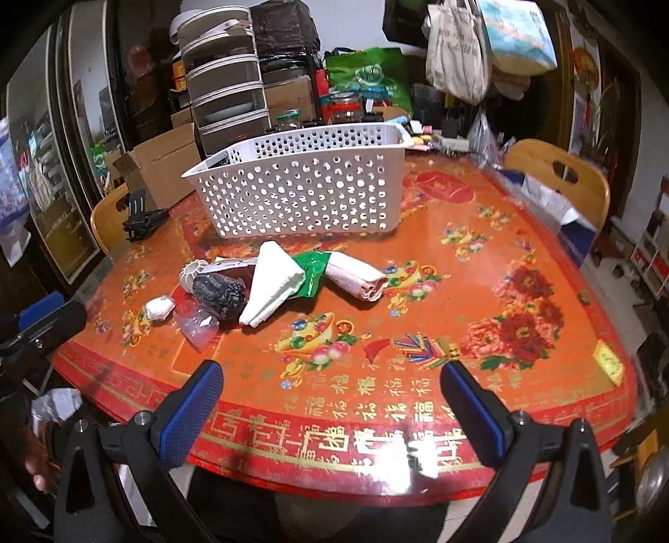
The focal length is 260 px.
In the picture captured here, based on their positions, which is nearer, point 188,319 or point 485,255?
point 188,319

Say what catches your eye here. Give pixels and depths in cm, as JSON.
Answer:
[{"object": "green packet", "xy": [314, 272], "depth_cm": 25.0}, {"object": "folded white cloth", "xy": [274, 290], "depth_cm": 23.1}, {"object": "flat printed card", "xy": [232, 263], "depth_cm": 26.9}, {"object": "rolled pinkish towel", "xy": [356, 276], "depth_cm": 23.9}]

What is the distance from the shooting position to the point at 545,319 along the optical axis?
0.645 feet

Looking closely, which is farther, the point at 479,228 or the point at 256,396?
the point at 479,228

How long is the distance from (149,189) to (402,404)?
669 millimetres

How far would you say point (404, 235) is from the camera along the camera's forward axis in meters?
0.33

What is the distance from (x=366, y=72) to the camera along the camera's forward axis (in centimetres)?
85.4

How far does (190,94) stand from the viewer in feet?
1.79

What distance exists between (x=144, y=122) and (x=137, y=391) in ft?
4.63

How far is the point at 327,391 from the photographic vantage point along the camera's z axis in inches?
7.43

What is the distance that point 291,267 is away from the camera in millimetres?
237

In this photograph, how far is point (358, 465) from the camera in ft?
0.47

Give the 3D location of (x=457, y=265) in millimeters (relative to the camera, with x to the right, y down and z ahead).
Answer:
(147, -25, 273)

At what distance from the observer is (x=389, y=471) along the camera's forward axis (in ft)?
0.45

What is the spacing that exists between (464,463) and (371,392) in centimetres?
9.2

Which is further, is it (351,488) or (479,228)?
(479,228)

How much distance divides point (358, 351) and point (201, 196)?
0.29 metres

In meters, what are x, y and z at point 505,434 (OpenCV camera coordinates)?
(0.053, 0.045, 0.055)
